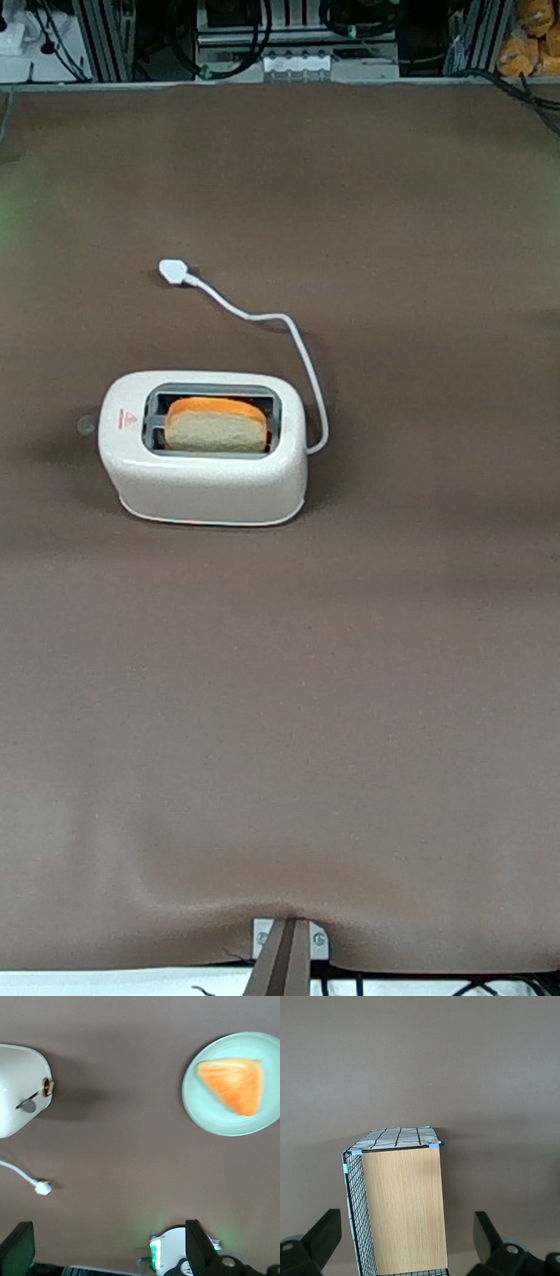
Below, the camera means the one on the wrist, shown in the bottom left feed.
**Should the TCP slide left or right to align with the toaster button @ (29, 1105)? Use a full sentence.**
Relative to my fingers, the toaster button @ (29, 1105) is on my left.

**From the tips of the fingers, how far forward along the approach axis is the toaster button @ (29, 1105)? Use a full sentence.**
The approach depth from the fingertips to the toaster button @ (29, 1105) is about 10.7 in.

